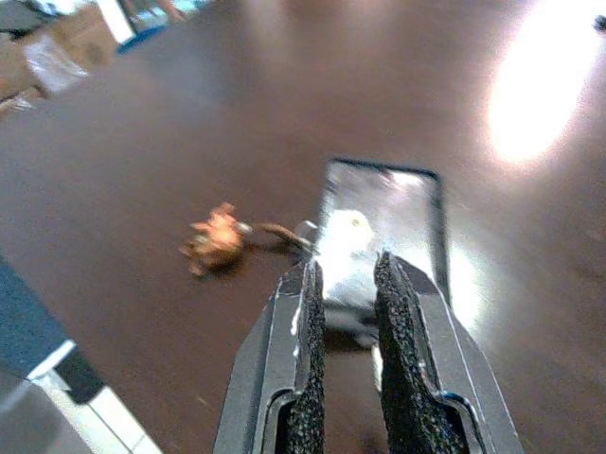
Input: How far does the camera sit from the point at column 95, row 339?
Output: 7.2 in
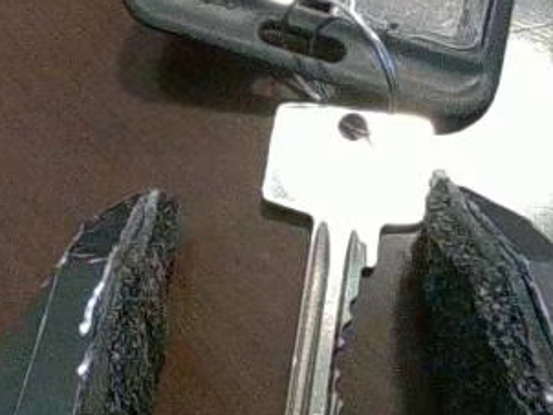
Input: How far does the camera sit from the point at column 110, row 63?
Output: 5.1 in
